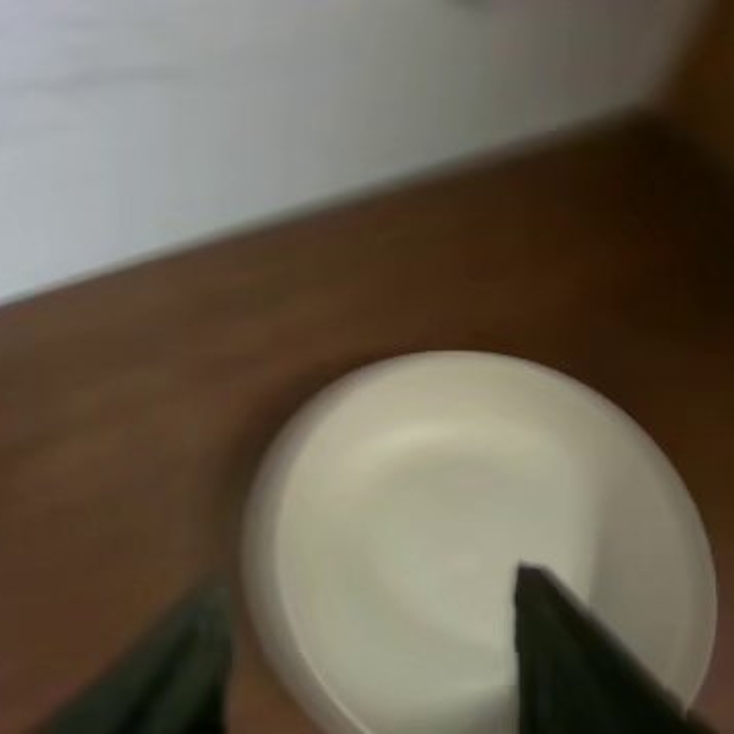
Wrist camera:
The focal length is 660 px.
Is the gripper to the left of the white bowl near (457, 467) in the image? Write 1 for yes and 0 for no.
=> 1
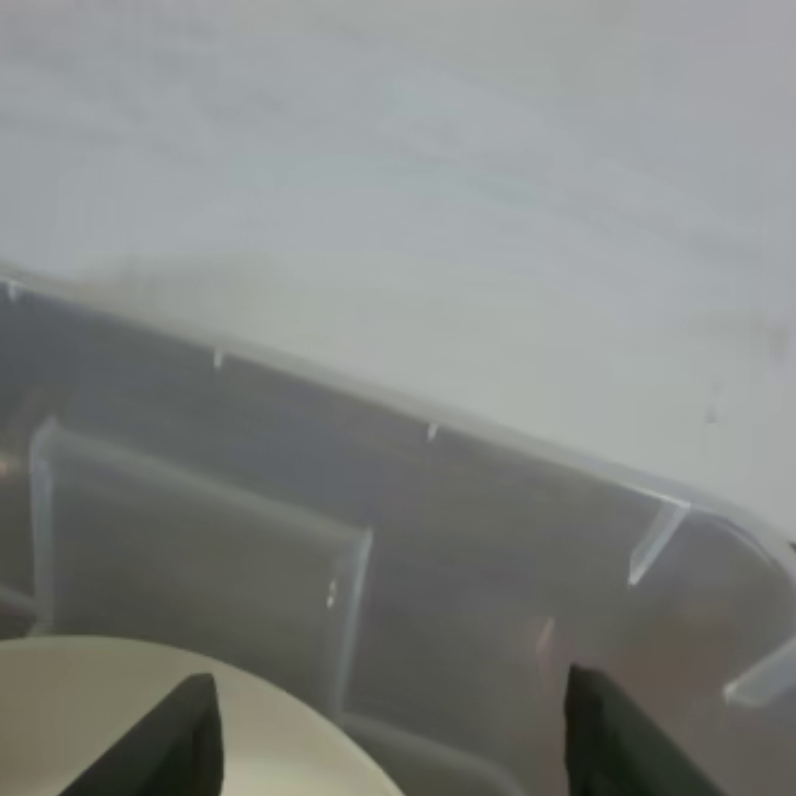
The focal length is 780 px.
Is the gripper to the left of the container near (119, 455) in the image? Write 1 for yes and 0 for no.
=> 0
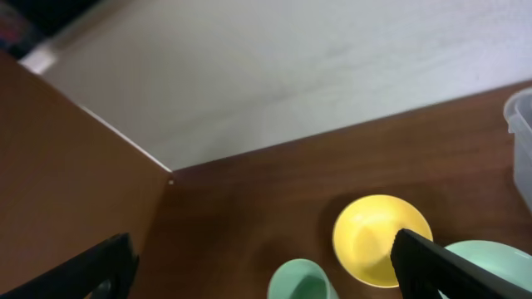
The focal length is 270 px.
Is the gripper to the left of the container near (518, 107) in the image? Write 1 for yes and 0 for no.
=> 1
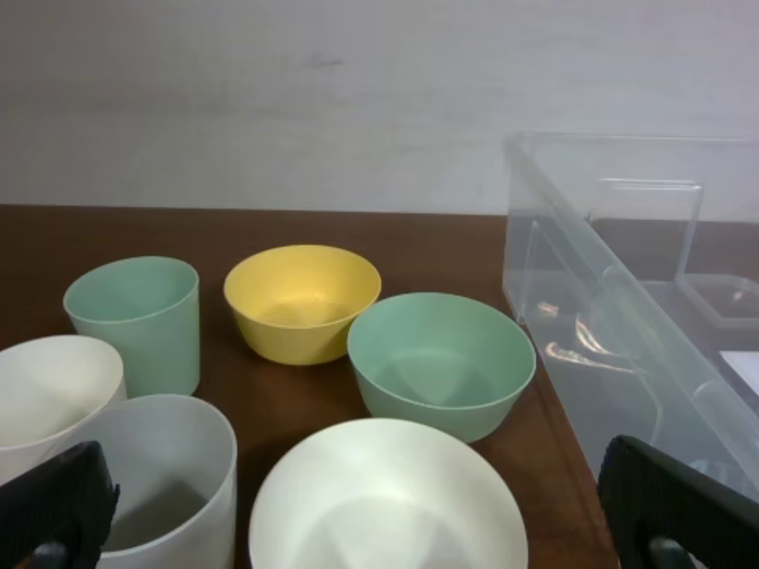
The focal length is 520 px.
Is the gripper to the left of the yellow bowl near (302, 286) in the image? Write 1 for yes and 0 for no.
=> 0
